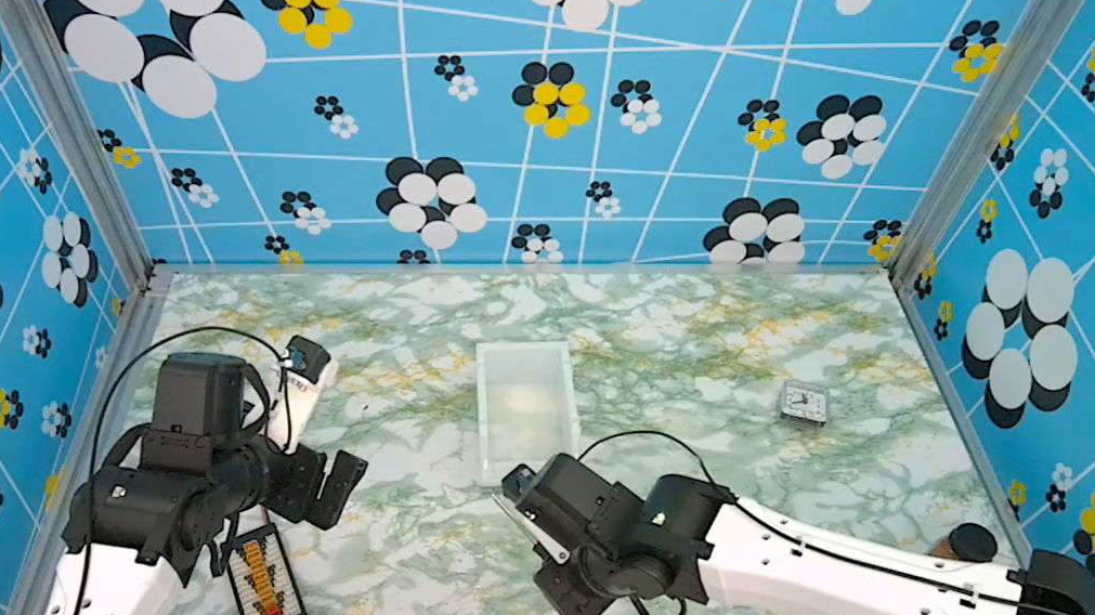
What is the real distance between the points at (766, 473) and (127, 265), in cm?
97.1
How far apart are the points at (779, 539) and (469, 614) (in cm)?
45.4
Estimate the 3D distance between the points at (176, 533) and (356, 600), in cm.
43.8
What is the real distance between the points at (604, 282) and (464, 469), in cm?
39.0
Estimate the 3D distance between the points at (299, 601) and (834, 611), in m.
0.580
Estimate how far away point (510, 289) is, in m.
1.204
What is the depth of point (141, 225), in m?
1.207
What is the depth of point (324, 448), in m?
1.029
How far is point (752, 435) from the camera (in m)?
1.042
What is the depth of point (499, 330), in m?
1.155
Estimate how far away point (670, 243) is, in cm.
123.8
